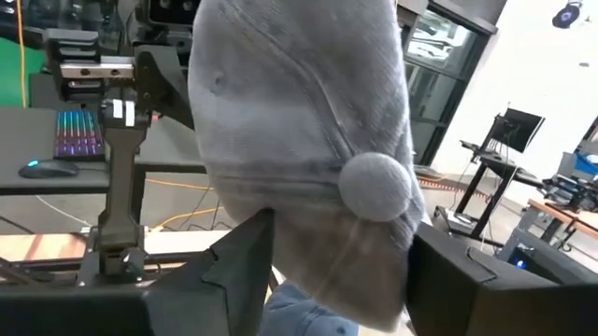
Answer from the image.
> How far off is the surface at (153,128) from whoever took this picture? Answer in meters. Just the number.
1.198
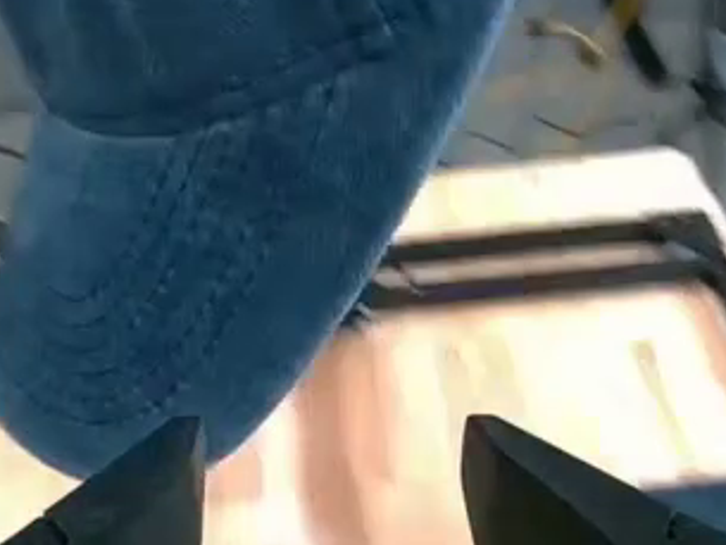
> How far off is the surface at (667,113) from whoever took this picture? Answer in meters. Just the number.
2.407
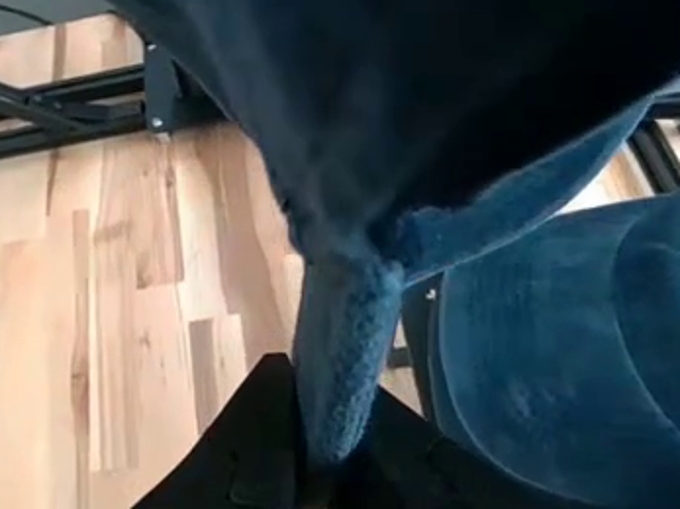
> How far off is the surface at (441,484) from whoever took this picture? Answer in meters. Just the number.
0.064
